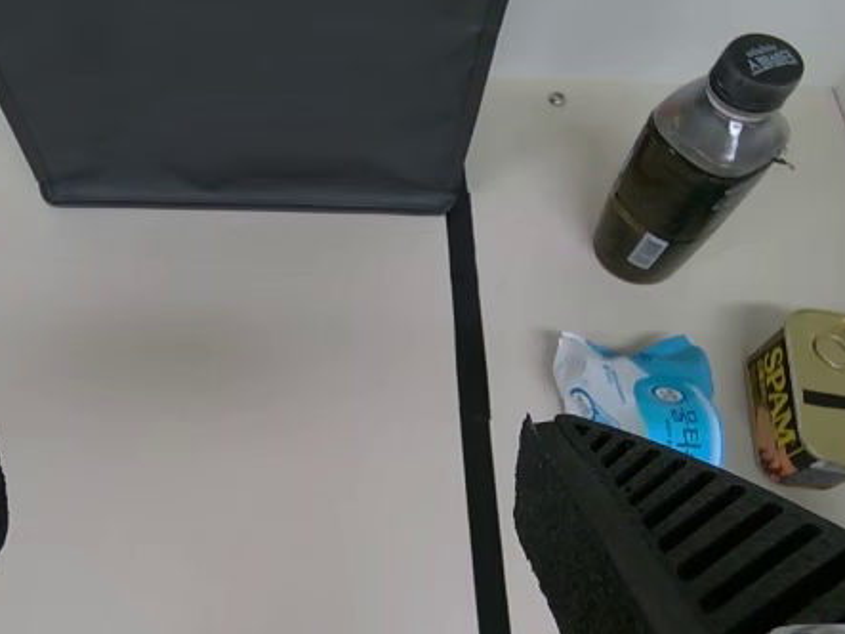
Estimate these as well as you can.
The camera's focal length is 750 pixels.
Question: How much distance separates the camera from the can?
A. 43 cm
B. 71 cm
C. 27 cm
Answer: A

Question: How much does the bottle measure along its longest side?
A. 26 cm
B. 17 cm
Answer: B

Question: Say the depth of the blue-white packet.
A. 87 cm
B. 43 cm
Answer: B

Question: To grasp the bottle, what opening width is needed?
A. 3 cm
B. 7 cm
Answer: B

